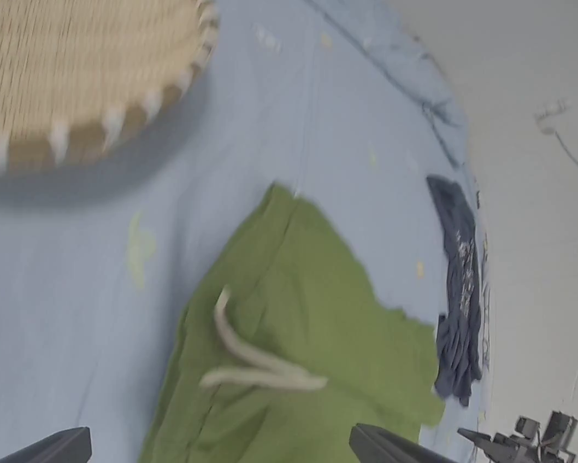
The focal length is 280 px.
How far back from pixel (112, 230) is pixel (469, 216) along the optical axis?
Just about 71.5 centimeters.
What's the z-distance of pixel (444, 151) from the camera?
The depth is 93.6 centimeters.
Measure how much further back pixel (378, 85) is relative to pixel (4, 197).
About 50.2 centimeters.
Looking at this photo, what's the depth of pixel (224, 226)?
I'd estimate 23.9 centimeters.
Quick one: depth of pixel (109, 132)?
That's 11.7 centimeters.
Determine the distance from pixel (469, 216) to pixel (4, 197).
Roughly 107.9 centimeters.
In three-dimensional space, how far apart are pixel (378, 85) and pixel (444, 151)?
Best guess: 44.8 centimeters.
